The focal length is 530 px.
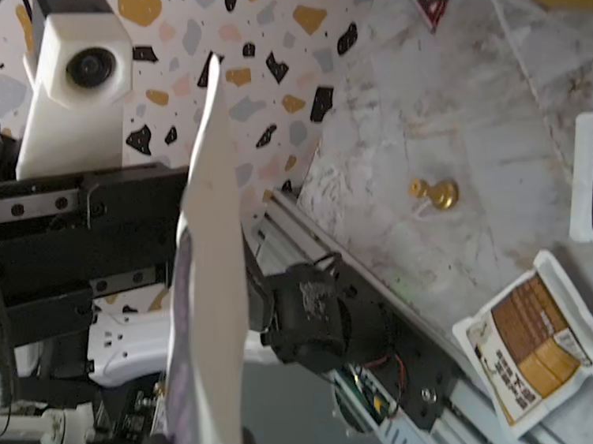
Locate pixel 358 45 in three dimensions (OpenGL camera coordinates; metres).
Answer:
(0.083, 0.233, -0.749)

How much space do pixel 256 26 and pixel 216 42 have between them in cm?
6.4

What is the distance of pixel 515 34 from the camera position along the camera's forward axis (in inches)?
21.63

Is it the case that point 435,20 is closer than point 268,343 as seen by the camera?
No

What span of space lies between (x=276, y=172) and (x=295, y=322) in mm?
372

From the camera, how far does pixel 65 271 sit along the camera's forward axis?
0.804 feet

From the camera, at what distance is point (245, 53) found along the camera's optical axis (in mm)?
761

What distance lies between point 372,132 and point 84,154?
0.498m

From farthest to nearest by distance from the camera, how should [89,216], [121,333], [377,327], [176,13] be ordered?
1. [176,13]
2. [377,327]
3. [121,333]
4. [89,216]

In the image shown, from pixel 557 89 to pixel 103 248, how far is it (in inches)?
16.80

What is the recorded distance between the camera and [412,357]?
22.69 inches

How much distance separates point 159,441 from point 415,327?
0.514m

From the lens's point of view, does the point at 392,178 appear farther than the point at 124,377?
Yes

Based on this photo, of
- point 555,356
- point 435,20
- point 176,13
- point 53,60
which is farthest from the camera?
point 176,13

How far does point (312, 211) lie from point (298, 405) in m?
0.241

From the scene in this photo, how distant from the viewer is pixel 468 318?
53.0 centimetres

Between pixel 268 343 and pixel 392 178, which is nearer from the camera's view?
pixel 268 343

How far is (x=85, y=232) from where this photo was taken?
9.70 inches

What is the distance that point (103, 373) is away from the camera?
522 mm

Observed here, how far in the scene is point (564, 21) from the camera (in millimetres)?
510

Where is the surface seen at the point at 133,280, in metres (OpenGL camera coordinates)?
(-0.086, -0.028, -0.272)

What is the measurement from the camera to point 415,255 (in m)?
0.608

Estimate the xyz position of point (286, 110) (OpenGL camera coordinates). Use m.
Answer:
(-0.020, 0.164, -0.826)
